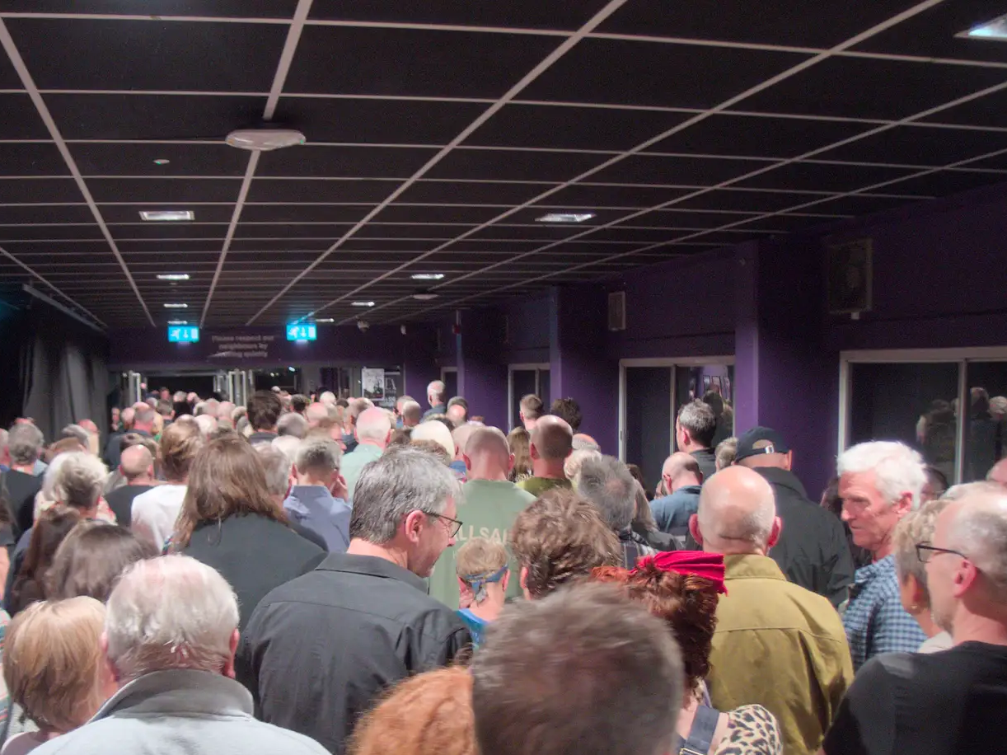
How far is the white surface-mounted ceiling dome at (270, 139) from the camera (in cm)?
411.7
